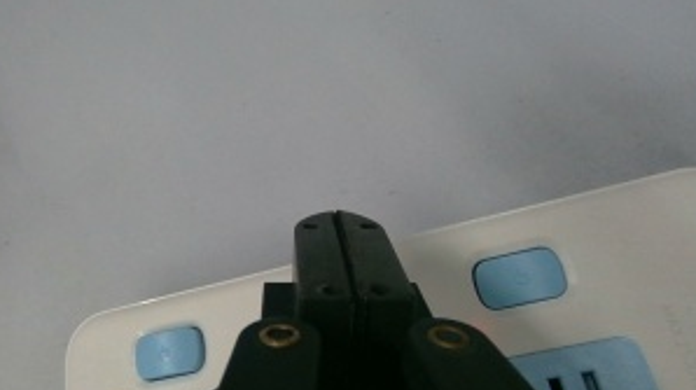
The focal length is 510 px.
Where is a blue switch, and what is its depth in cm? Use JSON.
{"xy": [517, 279], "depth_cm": 10.7}
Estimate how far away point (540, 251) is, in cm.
10.7
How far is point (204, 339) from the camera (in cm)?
12.4
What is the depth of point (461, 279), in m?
0.11
